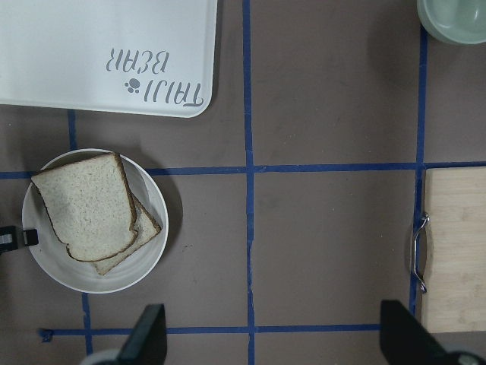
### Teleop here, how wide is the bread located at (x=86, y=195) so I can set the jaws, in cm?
Around 11.3 cm across.

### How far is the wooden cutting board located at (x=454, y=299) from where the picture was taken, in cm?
That's 50.0 cm.

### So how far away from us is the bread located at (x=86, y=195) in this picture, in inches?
Approximately 18.0 in.

